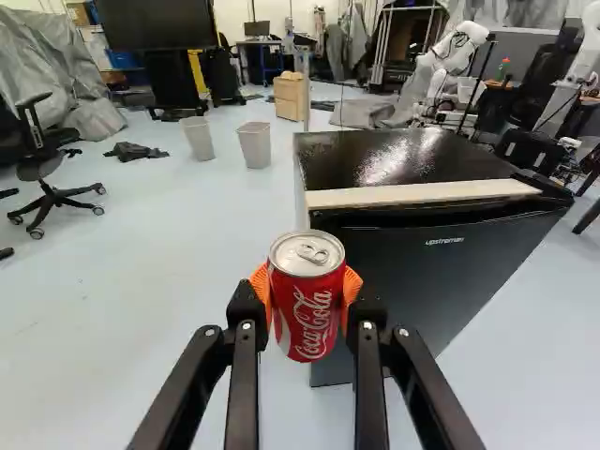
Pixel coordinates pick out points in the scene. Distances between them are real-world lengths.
- the spot at (x=197, y=243) to the spot at (x=318, y=169) straight line: 1.18m
- the spot at (x=331, y=109) camera range: 4.16m
- estimated depth of the spot at (x=97, y=169): 2.28m
- farther of the spot at (x=153, y=36) and the spot at (x=197, y=243): the spot at (x=153, y=36)
- front-most of the spot at (x=471, y=125), the spot at (x=245, y=394): the spot at (x=245, y=394)
- the spot at (x=153, y=36) → the spot at (x=97, y=169) length: 2.11m
